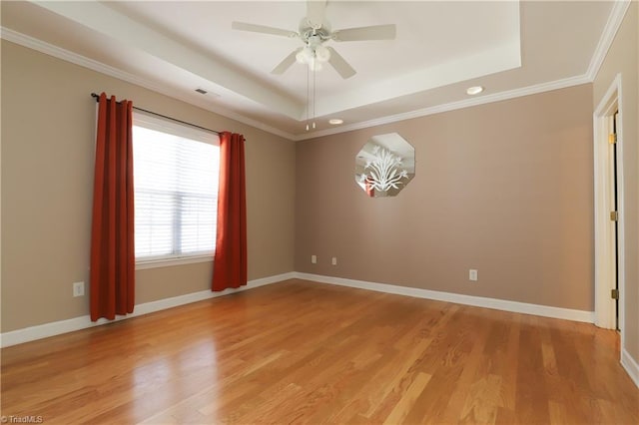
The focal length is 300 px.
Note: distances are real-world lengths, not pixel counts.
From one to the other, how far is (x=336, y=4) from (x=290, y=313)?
302 cm

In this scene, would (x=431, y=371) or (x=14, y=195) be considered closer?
(x=431, y=371)

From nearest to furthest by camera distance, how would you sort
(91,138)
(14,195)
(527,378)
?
(527,378), (14,195), (91,138)

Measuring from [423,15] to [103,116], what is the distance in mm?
3116

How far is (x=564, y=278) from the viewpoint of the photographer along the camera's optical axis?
126 inches

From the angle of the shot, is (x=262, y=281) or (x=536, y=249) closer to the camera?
(x=536, y=249)

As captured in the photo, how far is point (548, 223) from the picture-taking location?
10.8ft

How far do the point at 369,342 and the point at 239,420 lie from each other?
1336 mm

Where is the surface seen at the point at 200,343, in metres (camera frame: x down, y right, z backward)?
(1.12, -1.02, -2.55)

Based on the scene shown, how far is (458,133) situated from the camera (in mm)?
3883

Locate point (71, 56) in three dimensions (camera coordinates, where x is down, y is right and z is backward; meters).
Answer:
(-1.45, -2.30, -2.77)

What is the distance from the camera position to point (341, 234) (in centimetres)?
491

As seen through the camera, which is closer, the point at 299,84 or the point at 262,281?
the point at 299,84

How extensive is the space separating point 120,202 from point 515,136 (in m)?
4.42

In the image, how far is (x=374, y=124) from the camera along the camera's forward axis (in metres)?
4.58

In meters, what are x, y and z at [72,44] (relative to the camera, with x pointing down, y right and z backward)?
(-1.48, -2.17, -2.62)

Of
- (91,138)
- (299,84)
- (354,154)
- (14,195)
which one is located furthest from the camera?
(354,154)

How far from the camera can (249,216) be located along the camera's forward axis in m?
4.60

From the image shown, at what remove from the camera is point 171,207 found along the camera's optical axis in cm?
363

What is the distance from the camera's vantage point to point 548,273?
3.28 m

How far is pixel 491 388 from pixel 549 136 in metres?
2.83

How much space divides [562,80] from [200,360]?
4.42m

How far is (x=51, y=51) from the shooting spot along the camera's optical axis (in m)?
2.66
